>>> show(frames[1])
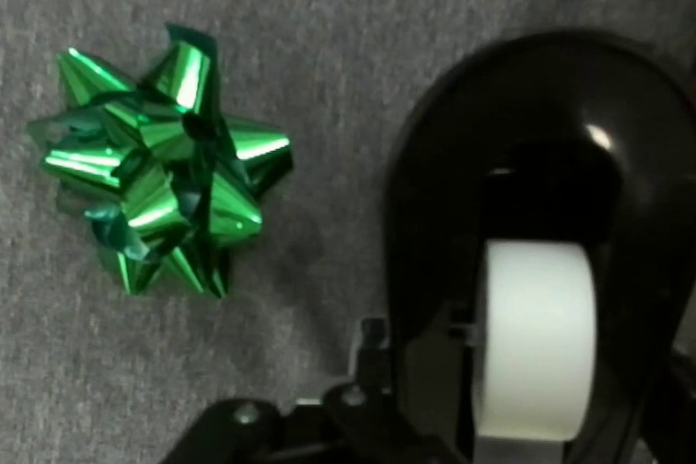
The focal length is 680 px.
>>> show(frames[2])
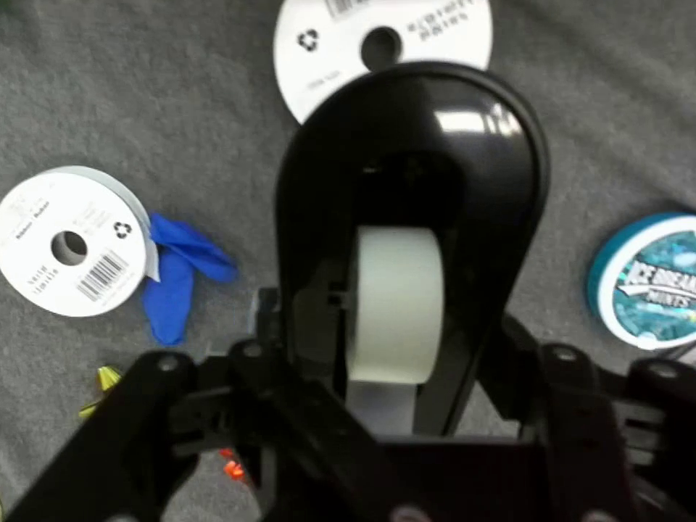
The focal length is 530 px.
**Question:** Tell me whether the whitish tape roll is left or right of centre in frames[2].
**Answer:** left

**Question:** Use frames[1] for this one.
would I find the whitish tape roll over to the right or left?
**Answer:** right

